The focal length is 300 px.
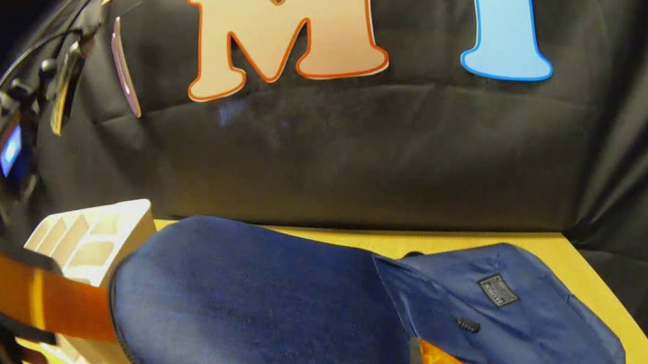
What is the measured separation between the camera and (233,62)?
0.527 metres

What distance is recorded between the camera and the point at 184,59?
0.544 m

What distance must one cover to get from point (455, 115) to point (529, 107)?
0.148 metres

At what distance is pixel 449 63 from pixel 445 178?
0.819 feet

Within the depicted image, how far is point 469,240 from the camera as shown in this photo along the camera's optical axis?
0.519 m

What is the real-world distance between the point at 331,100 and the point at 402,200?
260 millimetres

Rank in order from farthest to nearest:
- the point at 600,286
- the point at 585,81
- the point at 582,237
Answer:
the point at 582,237
the point at 585,81
the point at 600,286

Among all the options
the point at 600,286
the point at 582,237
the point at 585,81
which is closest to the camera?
the point at 600,286

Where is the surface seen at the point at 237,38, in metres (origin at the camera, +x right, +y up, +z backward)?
(-0.194, 0.329, -0.499)

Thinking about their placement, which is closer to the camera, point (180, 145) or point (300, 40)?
point (300, 40)

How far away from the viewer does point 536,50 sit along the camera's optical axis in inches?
14.95

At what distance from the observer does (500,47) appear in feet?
1.317

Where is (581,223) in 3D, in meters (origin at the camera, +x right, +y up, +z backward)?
(0.577, -0.088, -0.457)

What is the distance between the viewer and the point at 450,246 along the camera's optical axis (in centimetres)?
50.9

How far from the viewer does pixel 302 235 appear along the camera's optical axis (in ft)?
2.013

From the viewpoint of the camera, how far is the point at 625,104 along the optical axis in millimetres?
337

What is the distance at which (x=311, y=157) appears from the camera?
1.873ft

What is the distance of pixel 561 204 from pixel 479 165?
22.6 cm

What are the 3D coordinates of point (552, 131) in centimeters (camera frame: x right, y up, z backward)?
(42.2, 13.0, -41.9)

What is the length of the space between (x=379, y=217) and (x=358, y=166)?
13.0cm

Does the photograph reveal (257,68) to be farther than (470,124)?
Yes

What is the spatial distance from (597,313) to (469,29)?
23.23 inches
